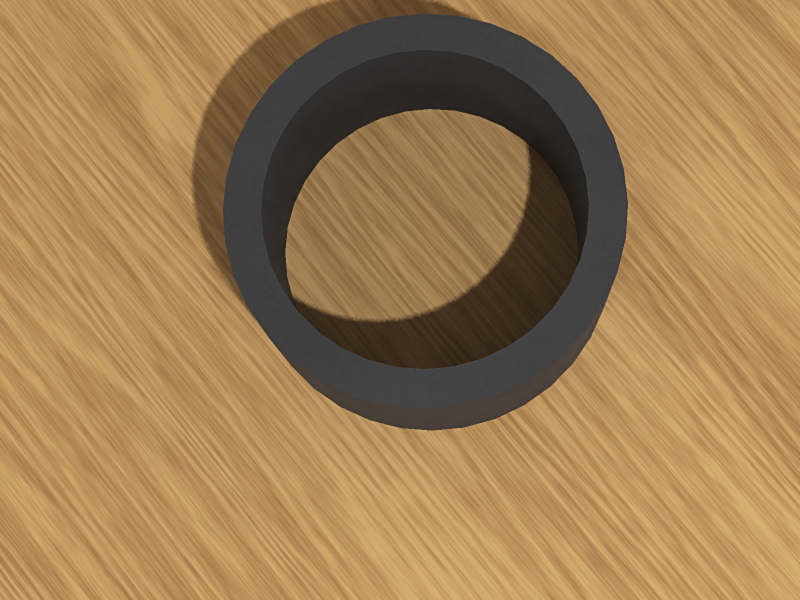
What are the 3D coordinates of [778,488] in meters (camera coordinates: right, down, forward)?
(0.095, 0.047, 0.425)

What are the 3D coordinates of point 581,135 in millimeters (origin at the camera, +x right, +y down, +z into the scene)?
(42, -38, 394)

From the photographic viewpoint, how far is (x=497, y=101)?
1.397 ft

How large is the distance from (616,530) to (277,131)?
0.131 m

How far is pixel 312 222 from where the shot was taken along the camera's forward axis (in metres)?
0.443

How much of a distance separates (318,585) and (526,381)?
83mm

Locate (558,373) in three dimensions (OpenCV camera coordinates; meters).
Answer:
(0.039, 0.018, 0.420)

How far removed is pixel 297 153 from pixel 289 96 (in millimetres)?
25

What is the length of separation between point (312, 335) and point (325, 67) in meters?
0.064

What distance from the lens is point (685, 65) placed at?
1.463ft

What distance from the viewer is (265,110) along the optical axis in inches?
15.72

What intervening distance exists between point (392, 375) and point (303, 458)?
56 mm

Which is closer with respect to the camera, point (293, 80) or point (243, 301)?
point (293, 80)

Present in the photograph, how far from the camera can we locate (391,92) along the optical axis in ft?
1.406

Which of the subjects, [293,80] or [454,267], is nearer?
[293,80]

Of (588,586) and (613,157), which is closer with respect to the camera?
(613,157)

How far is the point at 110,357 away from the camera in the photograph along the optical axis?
44.0cm

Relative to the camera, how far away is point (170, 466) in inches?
17.07

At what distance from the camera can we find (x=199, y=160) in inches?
17.64

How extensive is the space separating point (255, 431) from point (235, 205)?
68 mm

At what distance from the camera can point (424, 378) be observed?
386 mm
